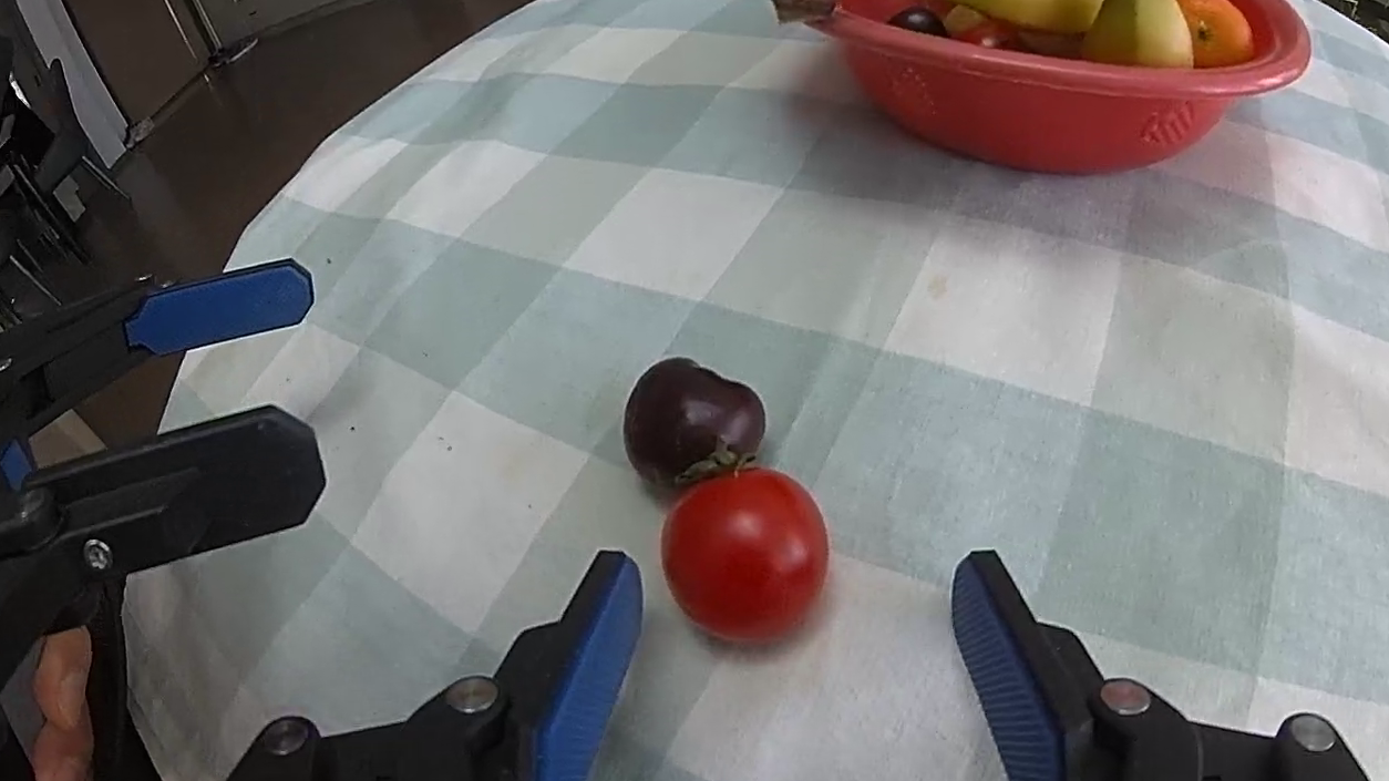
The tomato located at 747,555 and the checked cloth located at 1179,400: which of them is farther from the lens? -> The checked cloth
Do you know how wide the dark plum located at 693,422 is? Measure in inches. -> 1.2in
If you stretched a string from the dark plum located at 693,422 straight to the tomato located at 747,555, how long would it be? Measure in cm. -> 3.4cm
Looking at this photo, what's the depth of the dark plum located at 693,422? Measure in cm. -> 13.8cm
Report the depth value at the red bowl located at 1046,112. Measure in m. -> 0.163m
